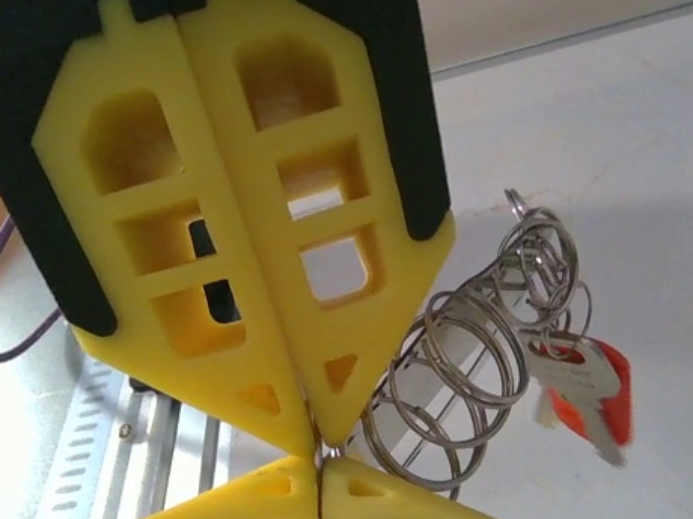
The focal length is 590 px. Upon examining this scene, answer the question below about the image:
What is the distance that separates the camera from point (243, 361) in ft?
0.253

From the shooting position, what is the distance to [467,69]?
59.2 centimetres

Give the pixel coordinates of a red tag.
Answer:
(615,391)

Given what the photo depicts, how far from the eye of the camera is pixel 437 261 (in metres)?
0.077

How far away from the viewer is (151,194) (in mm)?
67

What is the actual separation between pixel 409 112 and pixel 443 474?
27.6 cm

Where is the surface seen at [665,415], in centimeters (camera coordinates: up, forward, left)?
(-7.9, 30.5, -16.1)

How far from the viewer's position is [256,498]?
74mm

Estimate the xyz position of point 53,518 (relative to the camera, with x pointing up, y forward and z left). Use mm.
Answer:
(-159, 347, 179)

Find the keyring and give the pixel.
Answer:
[550, 268]

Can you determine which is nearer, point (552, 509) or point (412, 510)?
point (412, 510)

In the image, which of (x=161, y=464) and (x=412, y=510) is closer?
(x=412, y=510)

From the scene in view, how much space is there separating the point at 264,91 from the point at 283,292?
0.082 ft

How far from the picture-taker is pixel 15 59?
0.198 feet

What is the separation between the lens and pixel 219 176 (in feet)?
0.223

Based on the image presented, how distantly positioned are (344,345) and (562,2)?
2.237ft

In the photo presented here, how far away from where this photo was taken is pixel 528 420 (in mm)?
320

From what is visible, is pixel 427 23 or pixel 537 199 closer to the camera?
pixel 537 199

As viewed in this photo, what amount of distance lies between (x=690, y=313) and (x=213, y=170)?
13.69 inches
